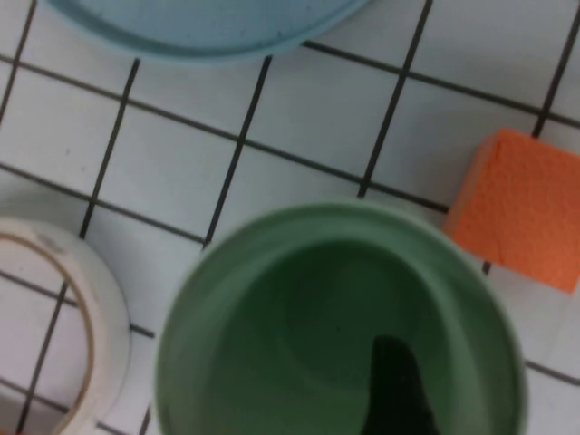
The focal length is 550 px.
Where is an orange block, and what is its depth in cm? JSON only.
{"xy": [514, 213], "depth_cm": 16.7}
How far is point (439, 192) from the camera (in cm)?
20.5
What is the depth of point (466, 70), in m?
0.204
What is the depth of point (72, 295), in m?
0.226
